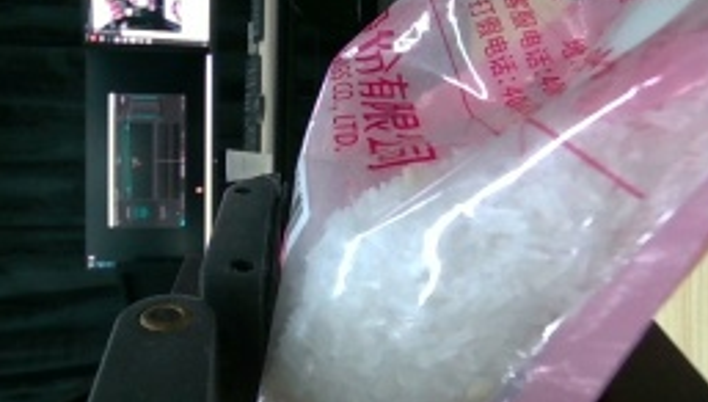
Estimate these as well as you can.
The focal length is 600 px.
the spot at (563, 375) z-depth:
0.2ft
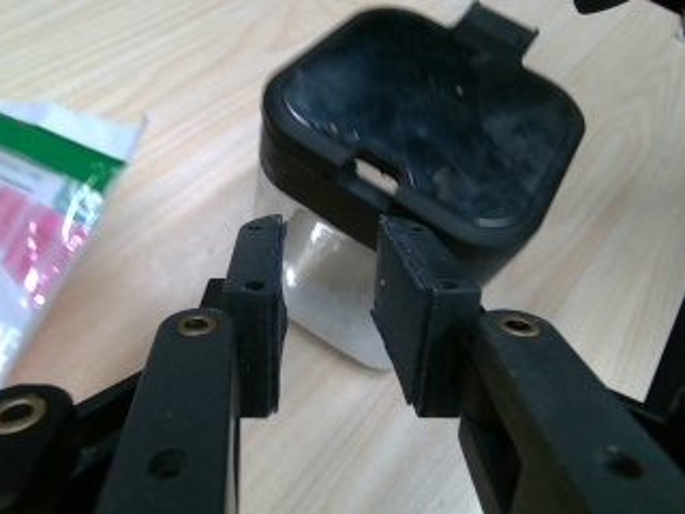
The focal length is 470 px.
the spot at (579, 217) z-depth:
0.8ft
